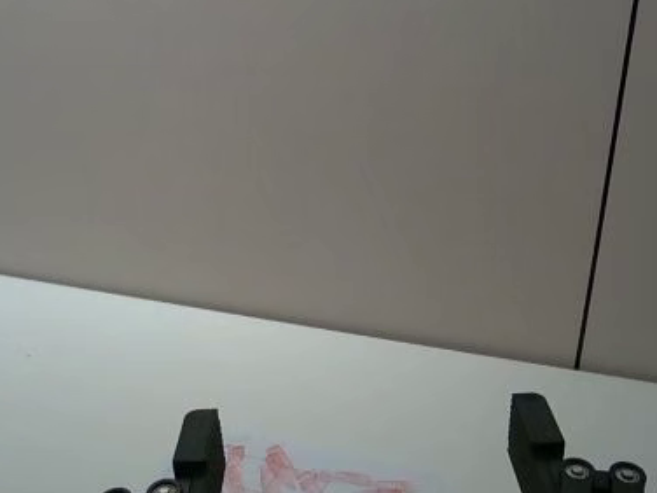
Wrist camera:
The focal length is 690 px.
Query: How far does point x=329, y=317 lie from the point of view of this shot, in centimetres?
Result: Approximately 71.3 centimetres
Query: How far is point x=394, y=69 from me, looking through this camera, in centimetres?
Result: Approximately 59.6 centimetres
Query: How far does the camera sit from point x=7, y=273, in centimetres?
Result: Approximately 83.0 centimetres
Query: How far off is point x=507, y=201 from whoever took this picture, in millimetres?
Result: Approximately 608 millimetres
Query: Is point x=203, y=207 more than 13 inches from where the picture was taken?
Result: Yep
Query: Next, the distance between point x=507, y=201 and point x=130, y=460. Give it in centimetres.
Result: Approximately 37.8 centimetres
